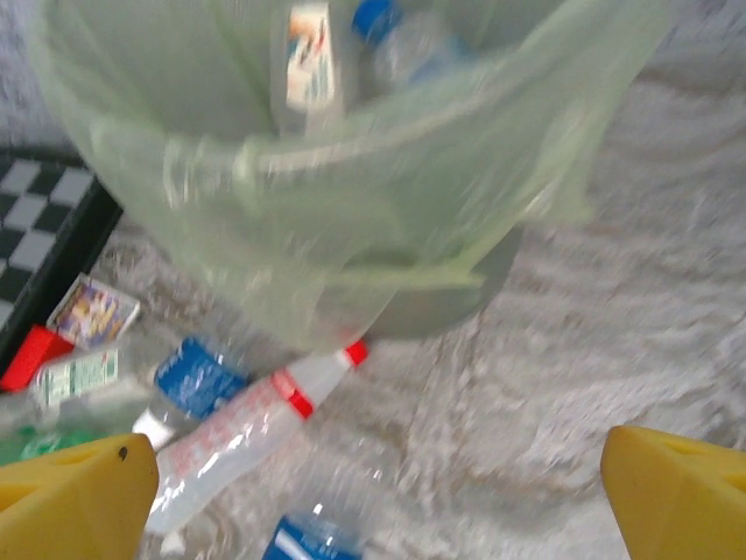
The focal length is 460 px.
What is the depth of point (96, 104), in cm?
17.0
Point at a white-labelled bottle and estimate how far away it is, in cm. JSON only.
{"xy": [245, 432], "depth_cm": 33.9}
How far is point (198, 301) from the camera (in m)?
0.46
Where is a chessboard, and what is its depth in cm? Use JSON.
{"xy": [58, 215], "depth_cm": 48.3}
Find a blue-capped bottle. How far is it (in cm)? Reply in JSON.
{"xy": [417, 47], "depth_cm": 34.1}
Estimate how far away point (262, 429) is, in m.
0.34
